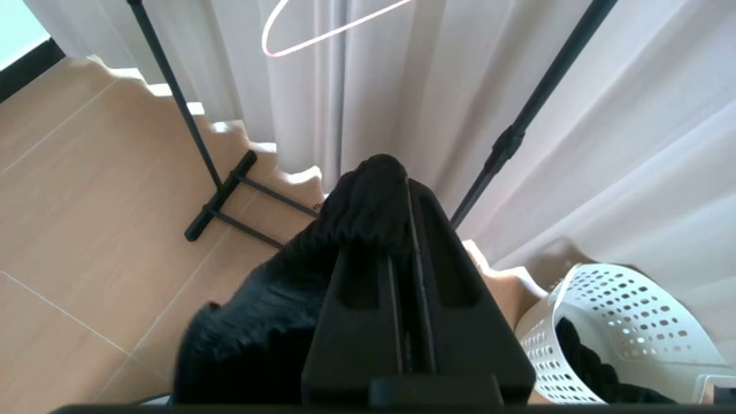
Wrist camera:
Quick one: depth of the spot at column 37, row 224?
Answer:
49.5 inches
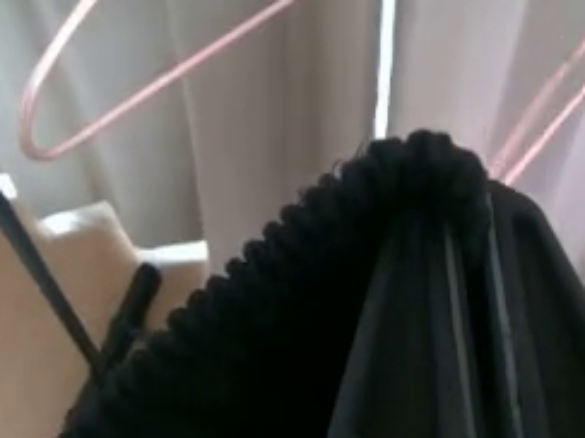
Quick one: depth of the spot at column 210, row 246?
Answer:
47.6 inches
